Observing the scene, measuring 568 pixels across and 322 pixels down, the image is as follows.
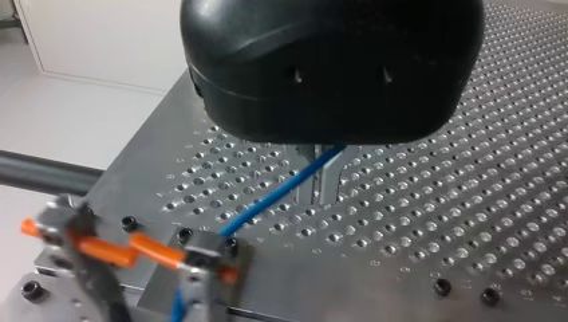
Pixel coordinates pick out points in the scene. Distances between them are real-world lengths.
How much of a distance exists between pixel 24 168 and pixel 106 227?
0.443 ft

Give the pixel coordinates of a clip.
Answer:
[201,258]

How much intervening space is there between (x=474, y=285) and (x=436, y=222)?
0.181 ft

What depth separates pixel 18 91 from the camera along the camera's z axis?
1.539 meters

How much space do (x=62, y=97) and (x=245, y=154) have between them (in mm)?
1467

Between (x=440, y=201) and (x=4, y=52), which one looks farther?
(x=4, y=52)

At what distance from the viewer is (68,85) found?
5.245 ft

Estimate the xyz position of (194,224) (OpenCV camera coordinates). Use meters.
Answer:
(-0.066, 0.036, 0.285)

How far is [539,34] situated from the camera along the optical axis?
620 mm

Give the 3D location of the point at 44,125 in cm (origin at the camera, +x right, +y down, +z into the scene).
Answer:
(-84.3, -16.7, 141.3)

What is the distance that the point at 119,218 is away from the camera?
11.16 inches

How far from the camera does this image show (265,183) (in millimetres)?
325

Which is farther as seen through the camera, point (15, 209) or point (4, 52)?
point (4, 52)

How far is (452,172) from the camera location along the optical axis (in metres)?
0.358

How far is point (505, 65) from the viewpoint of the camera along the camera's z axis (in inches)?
20.86

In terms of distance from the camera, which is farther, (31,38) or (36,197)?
(31,38)

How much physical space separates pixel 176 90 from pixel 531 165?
346 mm

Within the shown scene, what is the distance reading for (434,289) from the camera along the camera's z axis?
0.266 metres
